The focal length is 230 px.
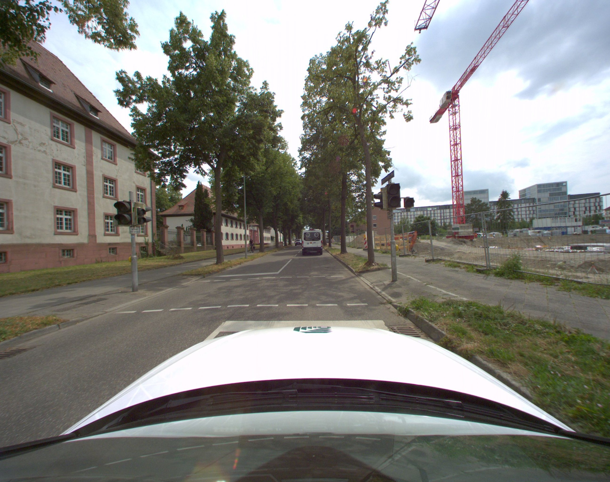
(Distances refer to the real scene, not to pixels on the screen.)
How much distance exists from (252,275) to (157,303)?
445 cm

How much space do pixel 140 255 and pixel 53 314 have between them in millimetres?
22671

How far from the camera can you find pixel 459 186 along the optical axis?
213 feet

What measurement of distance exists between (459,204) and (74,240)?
77682mm

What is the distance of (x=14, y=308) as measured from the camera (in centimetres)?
557

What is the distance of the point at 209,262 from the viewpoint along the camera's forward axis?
17543mm

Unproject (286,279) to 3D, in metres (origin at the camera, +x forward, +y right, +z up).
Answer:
(8.95, -0.89, -1.54)

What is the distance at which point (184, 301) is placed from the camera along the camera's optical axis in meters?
6.34

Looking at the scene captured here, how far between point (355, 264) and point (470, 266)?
15.4 ft

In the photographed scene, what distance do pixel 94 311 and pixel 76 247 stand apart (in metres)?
17.4

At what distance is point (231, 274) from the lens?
38.2 ft

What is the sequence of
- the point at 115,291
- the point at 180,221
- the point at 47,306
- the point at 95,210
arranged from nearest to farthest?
the point at 47,306, the point at 115,291, the point at 95,210, the point at 180,221

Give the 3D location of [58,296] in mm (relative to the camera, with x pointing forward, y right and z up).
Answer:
(6796, -7480, -1676)

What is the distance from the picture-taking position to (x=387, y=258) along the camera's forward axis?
14055 millimetres

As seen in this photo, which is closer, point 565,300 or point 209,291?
point 565,300

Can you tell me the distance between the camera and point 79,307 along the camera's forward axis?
5.73 m

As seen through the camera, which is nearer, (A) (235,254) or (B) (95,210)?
(B) (95,210)

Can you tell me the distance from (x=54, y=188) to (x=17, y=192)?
2.19 metres

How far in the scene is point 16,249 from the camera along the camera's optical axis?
14.0 metres

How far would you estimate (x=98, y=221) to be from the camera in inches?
766

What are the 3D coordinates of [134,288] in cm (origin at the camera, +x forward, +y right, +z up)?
(805, -615, -169)

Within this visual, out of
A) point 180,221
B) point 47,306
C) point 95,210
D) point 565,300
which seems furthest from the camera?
point 180,221

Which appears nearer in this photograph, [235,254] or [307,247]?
[307,247]
